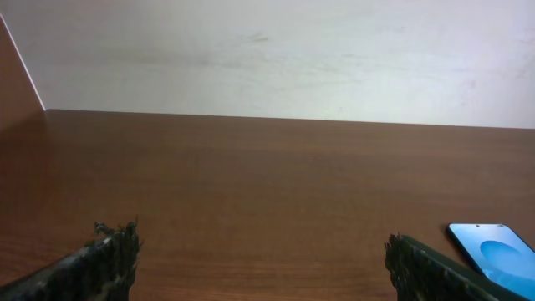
approach-axis distance from the gripper tips to the phone = 5.7 inches
the phone side-to-side offset from the gripper axis = 10.0 inches right
the phone vertical displacement from TCP boresight, wrist camera = 6.3 inches down
